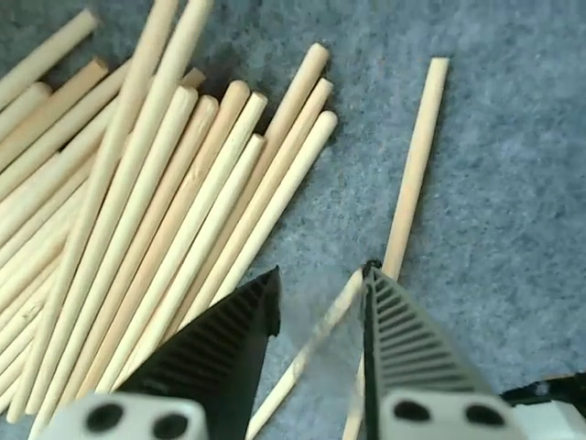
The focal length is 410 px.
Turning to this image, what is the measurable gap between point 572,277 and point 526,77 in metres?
0.074

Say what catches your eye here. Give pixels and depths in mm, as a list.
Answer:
- loose chopstick [316,335]: 158 mm

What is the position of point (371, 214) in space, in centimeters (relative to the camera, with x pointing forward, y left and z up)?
(13.5, -2.6, 0.1)

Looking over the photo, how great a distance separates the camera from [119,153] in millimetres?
114

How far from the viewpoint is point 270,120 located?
0.120 meters

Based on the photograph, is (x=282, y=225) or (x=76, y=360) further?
(x=76, y=360)

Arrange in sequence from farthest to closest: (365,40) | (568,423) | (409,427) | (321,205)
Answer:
(568,423) > (321,205) > (365,40) > (409,427)

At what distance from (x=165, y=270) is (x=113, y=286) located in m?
0.020

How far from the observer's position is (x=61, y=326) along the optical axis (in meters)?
0.148

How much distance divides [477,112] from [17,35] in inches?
5.11

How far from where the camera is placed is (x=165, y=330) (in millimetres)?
152

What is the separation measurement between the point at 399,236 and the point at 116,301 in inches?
3.92

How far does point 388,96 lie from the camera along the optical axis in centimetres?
11.7

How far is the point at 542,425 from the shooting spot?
16.1cm

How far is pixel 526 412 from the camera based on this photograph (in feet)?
0.552

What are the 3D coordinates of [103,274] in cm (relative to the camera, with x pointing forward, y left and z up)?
(13.7, 6.3, -1.8)

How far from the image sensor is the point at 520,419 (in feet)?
0.550

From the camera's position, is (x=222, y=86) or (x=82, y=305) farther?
(x=82, y=305)
